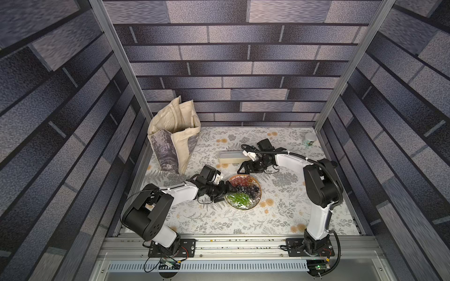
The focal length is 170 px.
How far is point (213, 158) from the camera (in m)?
1.066
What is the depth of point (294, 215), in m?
0.851
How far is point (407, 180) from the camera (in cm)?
63.9
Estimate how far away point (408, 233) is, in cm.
63.8
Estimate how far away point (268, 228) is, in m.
0.812
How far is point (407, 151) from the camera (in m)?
0.638
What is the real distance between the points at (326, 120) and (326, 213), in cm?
81.4
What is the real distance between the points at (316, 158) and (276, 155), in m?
0.498
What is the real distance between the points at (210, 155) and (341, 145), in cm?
79.3
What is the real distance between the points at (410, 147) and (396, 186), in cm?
16.6
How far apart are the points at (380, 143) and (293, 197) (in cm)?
45.9
